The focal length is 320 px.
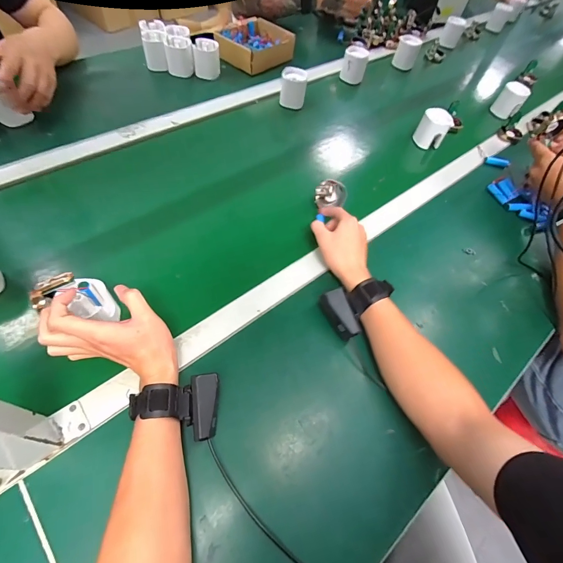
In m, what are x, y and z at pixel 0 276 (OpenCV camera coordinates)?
(-0.391, -0.007, 0.450)

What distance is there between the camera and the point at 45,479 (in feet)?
1.154

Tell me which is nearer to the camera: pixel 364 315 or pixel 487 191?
pixel 364 315

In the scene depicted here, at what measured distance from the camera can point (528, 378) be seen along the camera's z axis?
2.108 feet

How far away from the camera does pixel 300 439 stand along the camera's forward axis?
1.279ft

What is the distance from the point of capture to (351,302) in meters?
0.453

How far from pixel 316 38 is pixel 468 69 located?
2.063ft

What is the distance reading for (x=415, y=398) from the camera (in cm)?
37.8

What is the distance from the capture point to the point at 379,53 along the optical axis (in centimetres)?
101.3

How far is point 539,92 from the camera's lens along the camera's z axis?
6.468ft

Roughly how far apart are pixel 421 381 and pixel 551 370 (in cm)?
40.7

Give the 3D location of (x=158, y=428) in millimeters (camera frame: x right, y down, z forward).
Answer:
(-125, 150, 331)

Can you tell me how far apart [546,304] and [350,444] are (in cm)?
42.5

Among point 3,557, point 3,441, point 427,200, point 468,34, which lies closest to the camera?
point 3,441

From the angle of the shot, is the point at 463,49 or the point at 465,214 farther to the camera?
the point at 463,49

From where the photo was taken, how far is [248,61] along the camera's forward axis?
80.1cm

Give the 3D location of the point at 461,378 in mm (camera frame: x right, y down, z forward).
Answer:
(208, 112, 374)

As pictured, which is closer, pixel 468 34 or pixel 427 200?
pixel 427 200

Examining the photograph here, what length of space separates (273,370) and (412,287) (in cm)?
28.7

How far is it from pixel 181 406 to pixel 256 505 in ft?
0.440

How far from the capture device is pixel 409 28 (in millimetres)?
1105

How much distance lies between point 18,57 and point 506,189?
96.3cm

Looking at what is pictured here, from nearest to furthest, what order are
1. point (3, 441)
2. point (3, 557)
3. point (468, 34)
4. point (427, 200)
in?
1. point (3, 441)
2. point (3, 557)
3. point (427, 200)
4. point (468, 34)
